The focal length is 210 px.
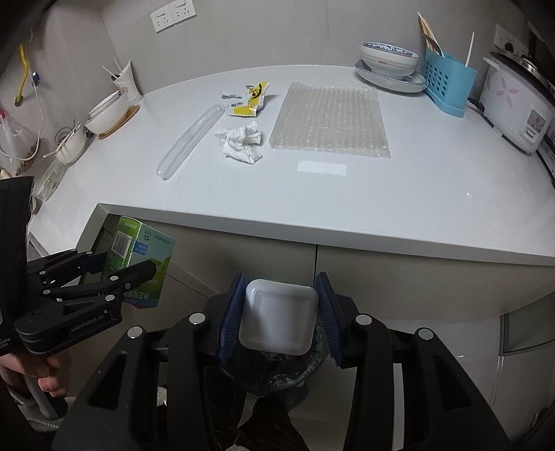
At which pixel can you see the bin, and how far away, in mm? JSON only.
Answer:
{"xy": [295, 368], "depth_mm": 432}

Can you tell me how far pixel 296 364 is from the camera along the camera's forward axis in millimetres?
444

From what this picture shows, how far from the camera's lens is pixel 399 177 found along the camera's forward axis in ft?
0.78

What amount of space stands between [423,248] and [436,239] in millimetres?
20

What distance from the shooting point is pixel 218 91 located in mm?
447

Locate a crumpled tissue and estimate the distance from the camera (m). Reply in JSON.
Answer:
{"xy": [243, 142], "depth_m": 0.277}

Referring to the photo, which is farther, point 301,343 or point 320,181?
point 320,181

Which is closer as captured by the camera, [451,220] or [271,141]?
[451,220]

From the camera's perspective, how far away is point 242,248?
1.202ft

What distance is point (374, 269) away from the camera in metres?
0.32

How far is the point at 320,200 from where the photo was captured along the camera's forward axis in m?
0.23

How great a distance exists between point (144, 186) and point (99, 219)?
146mm

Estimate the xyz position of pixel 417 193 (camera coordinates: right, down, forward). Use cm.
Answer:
(16.5, -4.1, 22.4)

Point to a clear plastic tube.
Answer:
(191,142)

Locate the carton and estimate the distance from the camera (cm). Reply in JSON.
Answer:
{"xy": [139, 260], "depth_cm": 15.2}

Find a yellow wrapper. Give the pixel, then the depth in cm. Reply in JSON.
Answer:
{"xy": [252, 99], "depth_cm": 34.8}

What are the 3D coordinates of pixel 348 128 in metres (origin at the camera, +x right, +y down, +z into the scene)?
(0.103, -0.153, 0.297)

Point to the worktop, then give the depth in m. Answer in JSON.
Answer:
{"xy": [382, 194], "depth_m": 0.229}

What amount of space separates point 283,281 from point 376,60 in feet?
1.82

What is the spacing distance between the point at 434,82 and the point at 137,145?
0.70 meters

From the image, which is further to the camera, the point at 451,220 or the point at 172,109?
the point at 172,109

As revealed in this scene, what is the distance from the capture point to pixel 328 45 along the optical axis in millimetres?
423

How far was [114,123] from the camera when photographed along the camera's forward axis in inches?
18.10
